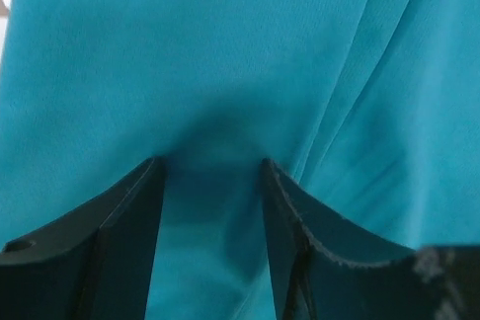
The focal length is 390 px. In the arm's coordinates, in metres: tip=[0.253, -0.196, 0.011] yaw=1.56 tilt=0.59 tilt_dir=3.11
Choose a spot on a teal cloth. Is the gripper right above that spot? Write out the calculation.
Teal cloth: pixel (332, 21)
Where the gripper would land: (211, 167)
Gap right in the image ≈ 0.041 m
Gap up in the image ≈ 0.055 m
Image right, in the arm's axes = (cos(yaw), sin(yaw)) = (cos(1.56), sin(1.56)) = (0.011, 1.000)
Image up, in the arm's axes = (-sin(yaw), cos(yaw)) = (-1.000, 0.011)
Move = gap right × image right + gap up × image up = 0.041 × (0.011, 1.000) + 0.055 × (-1.000, 0.011) = (-0.055, 0.042) m
New position = tip + move = (0.253, -0.196) + (-0.055, 0.042) = (0.198, -0.154) m
Length of the move = √((-0.055)² + 0.042²) = 0.069 m
Lined up (within 0.02 m)? 0.069 ≥ 0.02, so no
